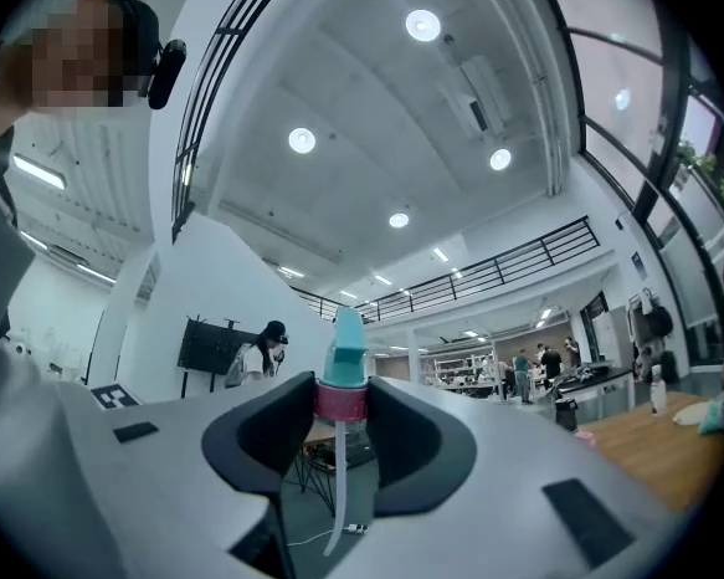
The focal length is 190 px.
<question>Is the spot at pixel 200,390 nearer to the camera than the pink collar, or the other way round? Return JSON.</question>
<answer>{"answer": "pink collar"}</answer>
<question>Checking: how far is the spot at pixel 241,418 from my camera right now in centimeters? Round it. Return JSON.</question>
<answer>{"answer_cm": 6}</answer>
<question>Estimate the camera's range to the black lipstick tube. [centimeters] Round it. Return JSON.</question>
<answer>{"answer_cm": null}</answer>
